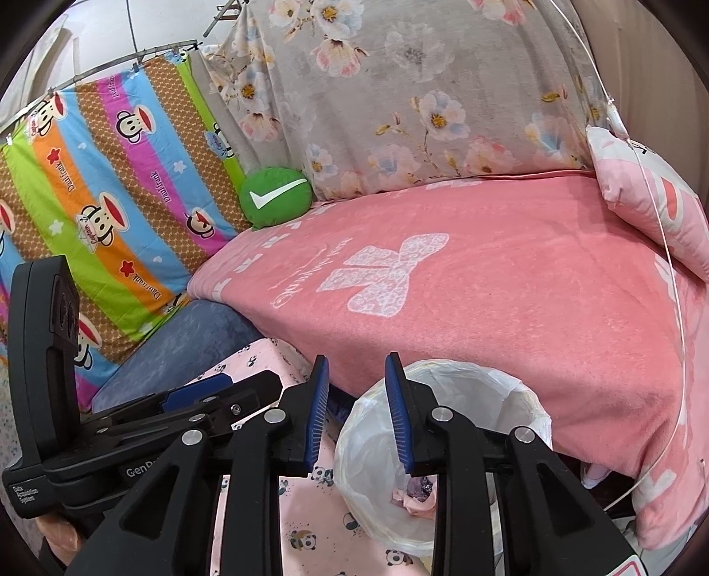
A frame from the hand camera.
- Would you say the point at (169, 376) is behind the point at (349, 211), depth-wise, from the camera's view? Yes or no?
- no
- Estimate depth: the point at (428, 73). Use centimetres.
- 59.1 centimeters
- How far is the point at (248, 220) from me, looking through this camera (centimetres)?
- 123.8 centimeters
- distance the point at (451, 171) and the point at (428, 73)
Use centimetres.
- 34.9 centimeters
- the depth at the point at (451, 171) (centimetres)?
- 82.4 centimeters
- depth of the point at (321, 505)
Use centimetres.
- 25.3 centimeters
